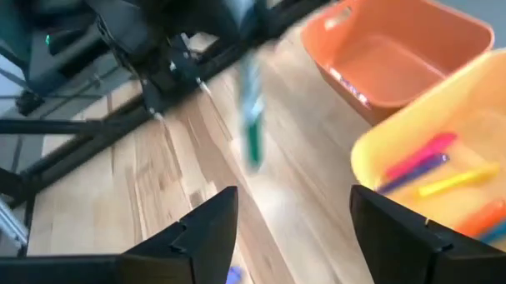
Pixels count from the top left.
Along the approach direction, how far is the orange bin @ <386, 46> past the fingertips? 0.35 m
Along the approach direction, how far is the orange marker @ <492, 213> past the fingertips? 0.12 m
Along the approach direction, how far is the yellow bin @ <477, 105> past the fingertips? 0.20 m
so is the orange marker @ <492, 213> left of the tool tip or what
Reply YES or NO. NO
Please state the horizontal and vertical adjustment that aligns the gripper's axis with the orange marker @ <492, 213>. right by 0.20 m, then down by 0.09 m
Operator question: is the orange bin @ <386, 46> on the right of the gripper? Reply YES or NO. YES
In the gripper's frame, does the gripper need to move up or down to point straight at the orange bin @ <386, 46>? up
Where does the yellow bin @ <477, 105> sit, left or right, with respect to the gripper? right
